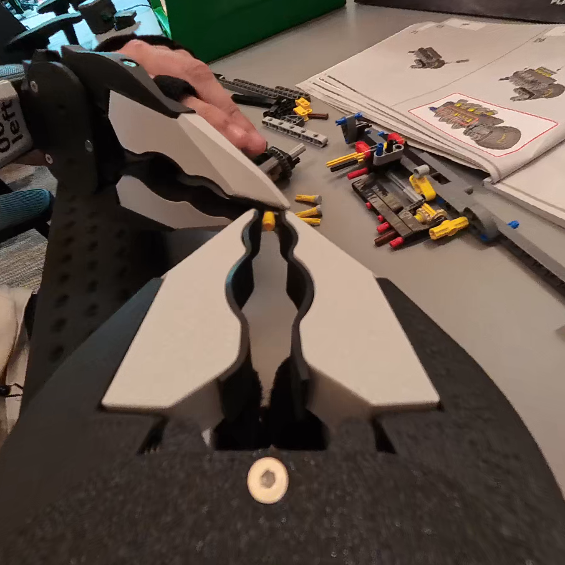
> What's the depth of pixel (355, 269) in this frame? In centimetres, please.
Roughly 10.0 cm.
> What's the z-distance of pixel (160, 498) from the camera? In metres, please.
Depth: 0.051 m.
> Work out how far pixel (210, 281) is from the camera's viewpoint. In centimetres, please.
9.4 cm from the camera.
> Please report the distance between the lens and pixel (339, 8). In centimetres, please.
About 49.5 cm from the camera.
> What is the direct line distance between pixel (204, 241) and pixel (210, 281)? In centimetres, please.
Roughly 18.1 cm in a straight line.
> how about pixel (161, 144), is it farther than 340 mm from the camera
no
